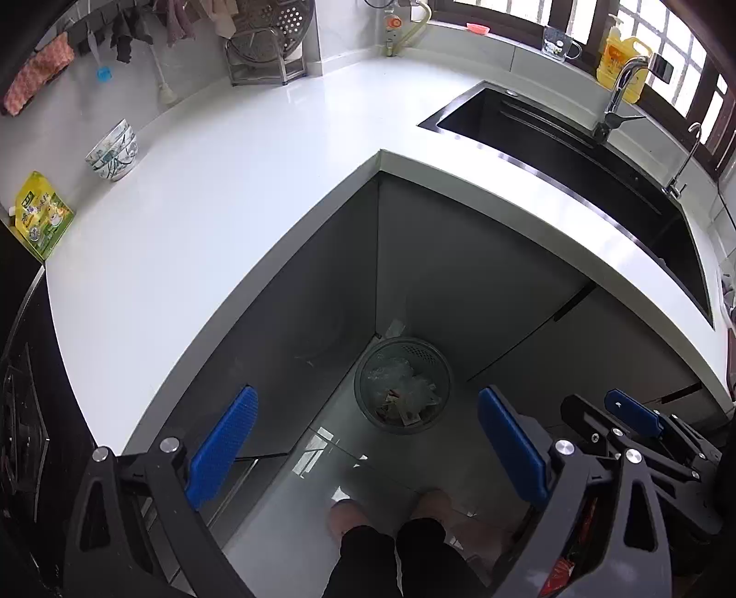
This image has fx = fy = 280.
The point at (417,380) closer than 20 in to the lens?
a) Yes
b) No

b

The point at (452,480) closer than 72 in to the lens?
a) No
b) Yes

b

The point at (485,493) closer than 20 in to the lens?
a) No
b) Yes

a

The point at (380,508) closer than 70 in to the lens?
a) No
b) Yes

b

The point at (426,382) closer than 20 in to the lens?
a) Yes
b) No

b

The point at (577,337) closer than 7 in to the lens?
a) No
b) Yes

a

